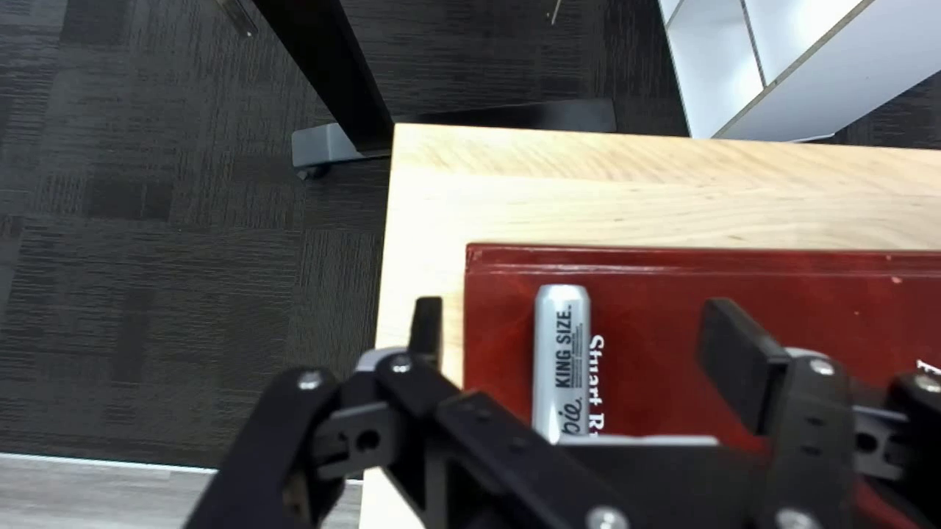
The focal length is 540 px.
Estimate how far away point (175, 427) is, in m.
1.09
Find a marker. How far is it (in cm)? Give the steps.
Location: (562, 360)
Endpoints: (534, 363), (588, 363)
Span in pixels = 588 − 534 = 54 px
Physical span ≈ 2.0 cm
Depth = focal length × physical span ÷ span in pixels = 540 × 2.0 ÷ 54 = 20.0 cm
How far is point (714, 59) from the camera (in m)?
1.05
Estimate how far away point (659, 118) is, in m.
1.18
